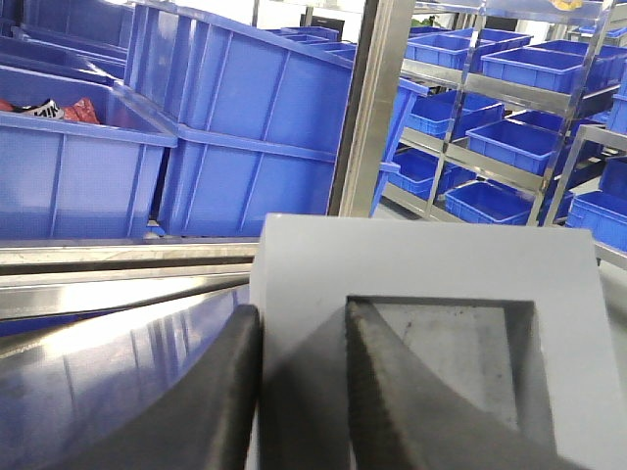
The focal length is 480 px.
The surface at (501, 394) has a depth from the camera of one hundred thirty-one millimetres.
Relative to the camera, the surface at (613, 414) sits at a depth of one hundred twenty-three millimetres.
Measured from the camera, the surface at (357, 155) sits behind the surface at (209, 426) by seven hundred millimetres.
In this image, the depth of the surface at (246, 278) is roughly seven hundred forty-eight millimetres.
The range from the camera to the surface at (300, 372) is one hundred seventeen millimetres.
